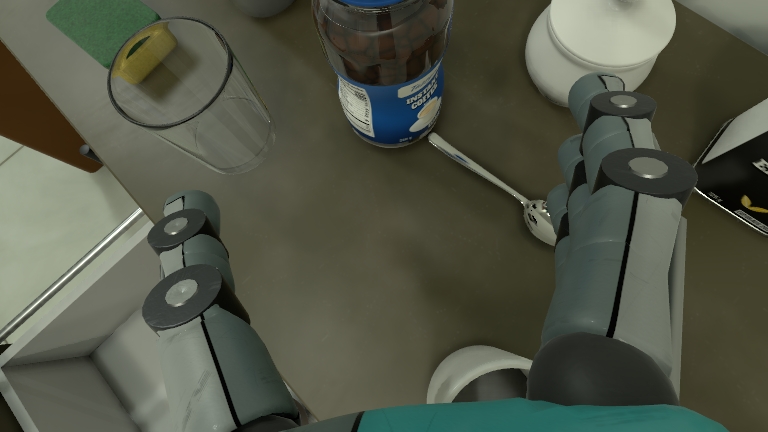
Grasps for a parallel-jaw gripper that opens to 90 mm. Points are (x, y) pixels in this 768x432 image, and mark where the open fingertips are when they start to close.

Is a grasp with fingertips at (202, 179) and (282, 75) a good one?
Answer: No

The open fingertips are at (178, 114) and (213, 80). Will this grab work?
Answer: No

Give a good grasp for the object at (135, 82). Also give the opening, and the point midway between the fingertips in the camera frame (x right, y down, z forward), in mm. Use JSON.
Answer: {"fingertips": [[146, 141], [243, 54]], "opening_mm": 90, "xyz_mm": [-131, -83, 256]}

